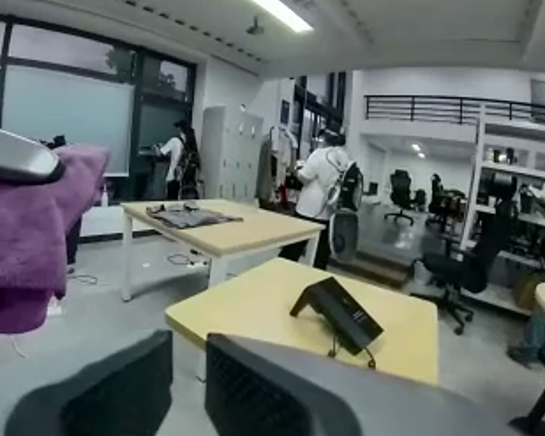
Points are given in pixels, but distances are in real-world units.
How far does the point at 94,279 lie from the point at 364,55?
3.387m

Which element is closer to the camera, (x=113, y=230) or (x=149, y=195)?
(x=113, y=230)

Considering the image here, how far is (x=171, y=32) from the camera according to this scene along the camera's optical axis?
2262 millimetres

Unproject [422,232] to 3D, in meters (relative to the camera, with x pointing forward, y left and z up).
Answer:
(4.297, -2.402, -0.234)

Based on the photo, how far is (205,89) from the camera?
2.842 meters

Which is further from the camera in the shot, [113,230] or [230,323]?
[113,230]

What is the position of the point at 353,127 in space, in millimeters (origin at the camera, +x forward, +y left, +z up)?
(6096, -1904, 1994)

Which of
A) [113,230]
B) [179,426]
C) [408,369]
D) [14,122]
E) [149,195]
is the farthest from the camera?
[149,195]

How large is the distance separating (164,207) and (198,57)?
232.6cm

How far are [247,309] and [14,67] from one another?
268.3 cm

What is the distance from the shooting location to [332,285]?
0.564m

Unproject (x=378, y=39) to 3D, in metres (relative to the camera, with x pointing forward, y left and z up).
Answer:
(2.498, -1.190, 1.766)

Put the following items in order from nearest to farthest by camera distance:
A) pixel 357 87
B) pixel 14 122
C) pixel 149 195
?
pixel 14 122 → pixel 149 195 → pixel 357 87

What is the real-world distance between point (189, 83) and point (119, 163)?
1.338 meters

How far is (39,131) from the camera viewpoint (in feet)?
5.593

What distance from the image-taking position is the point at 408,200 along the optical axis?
4.936m

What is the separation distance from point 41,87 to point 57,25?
63.0 cm

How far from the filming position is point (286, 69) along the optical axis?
10.870ft

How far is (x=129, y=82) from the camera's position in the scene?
232.1 cm

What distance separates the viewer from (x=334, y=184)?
6.325ft

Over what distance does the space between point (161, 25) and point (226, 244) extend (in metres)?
2.520

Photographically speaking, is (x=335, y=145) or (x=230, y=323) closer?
(x=230, y=323)

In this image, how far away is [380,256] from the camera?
108.55 inches
